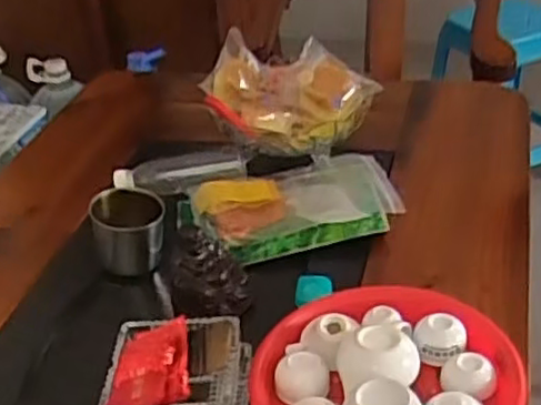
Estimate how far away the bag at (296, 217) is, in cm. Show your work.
Opposite edges: (194, 222), (390, 181)
Physical size ≈ 25.7 cm
Size in the image = √((390 − 194)² + (222 − 181)²) = 200 px
Focal length ≈ 750 px
Depth = focal length × physical size ÷ size in the image = 750 × 25.7 ÷ 200 = 96.4 cm
